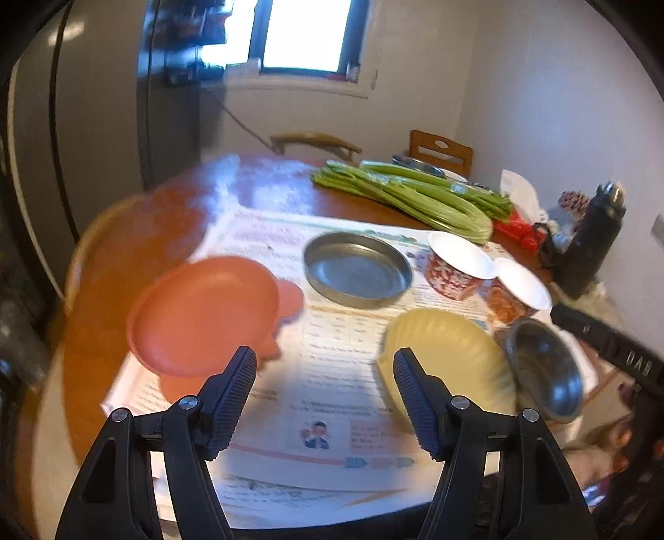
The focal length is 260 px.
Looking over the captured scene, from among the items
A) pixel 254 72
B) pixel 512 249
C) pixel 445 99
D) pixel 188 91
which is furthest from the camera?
pixel 445 99

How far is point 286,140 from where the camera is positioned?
122.3cm

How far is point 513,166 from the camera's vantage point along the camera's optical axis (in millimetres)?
904

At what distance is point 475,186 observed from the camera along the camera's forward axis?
68.7 centimetres

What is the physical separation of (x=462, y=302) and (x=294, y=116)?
1.319m

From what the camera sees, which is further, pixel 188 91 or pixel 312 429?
pixel 188 91

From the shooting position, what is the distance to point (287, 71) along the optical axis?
1035mm

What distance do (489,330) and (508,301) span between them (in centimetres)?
4.7

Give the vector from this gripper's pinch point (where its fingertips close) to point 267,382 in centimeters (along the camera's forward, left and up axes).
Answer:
(6.8, 5.0, -4.7)

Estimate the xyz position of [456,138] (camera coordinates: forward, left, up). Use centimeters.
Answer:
(128.6, -81.6, 92.9)

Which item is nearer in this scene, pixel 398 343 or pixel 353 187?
pixel 398 343

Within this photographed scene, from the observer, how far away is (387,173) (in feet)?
1.978

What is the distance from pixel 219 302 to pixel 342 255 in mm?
177

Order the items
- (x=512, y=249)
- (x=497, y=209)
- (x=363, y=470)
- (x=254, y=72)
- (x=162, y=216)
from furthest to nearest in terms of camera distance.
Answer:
(x=254, y=72)
(x=512, y=249)
(x=497, y=209)
(x=162, y=216)
(x=363, y=470)

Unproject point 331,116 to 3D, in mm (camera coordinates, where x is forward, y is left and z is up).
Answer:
(1196, -21, 921)

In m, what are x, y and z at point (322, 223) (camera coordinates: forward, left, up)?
(0.411, 0.008, 0.100)

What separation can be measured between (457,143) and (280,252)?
4.492 feet

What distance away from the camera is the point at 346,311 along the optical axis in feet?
0.886

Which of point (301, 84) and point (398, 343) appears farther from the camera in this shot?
point (301, 84)

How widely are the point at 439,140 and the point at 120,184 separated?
1518 millimetres

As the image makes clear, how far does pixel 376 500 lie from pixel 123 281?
1.153ft

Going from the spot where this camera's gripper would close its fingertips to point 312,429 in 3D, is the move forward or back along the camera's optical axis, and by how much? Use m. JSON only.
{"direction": "forward", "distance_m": 0.043}

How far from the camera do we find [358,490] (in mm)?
139

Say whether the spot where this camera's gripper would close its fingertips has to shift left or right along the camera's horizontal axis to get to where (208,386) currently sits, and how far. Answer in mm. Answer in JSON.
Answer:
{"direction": "left", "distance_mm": 43}

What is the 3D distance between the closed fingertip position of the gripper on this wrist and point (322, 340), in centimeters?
11.2

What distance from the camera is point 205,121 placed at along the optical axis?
3.537 ft

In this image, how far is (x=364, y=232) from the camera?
1.319 ft
